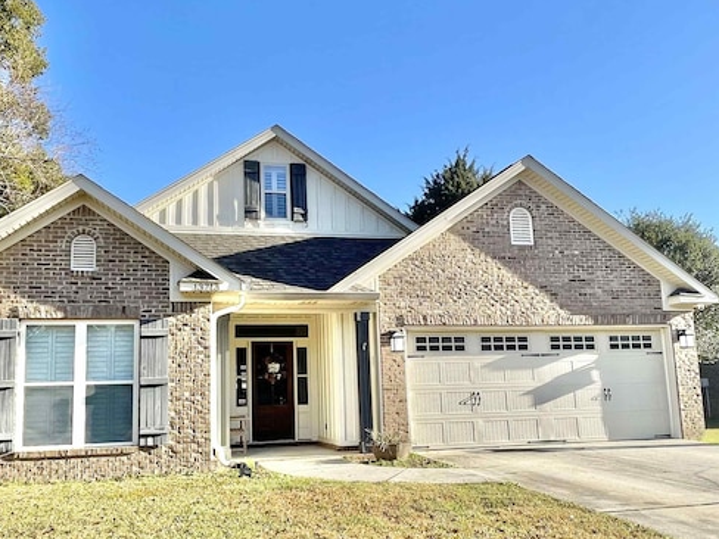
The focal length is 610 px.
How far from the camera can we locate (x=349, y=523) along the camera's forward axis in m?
5.78

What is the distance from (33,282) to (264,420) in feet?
18.5

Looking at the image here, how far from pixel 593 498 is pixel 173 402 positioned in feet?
18.3

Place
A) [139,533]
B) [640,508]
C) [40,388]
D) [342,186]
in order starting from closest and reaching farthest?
[139,533], [640,508], [40,388], [342,186]

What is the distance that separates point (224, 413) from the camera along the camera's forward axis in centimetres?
1017

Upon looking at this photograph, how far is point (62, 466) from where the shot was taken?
804cm

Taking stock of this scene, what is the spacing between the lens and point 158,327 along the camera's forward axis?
8.58 m

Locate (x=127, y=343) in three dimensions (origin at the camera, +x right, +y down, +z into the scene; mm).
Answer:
(-3328, 1065, 8555)

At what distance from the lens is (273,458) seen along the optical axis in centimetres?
1018

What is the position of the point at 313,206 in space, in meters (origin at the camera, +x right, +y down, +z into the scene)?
(-1.06, -1.41, 13.70)

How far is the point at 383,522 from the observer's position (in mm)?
5850

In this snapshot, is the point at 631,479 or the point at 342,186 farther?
the point at 342,186

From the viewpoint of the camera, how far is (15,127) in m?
15.1

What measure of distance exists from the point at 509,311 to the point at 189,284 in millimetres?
6237

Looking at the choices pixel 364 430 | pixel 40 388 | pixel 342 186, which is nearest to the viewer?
pixel 40 388

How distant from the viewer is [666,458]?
9.95 meters

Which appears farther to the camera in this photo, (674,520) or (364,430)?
(364,430)

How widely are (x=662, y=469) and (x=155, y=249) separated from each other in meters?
8.05

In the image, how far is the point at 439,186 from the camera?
22.5 metres

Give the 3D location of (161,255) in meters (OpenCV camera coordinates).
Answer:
(-2.90, -0.21, 8.77)

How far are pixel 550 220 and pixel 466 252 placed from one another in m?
2.00

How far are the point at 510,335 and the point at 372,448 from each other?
357 centimetres

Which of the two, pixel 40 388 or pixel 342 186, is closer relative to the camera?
pixel 40 388
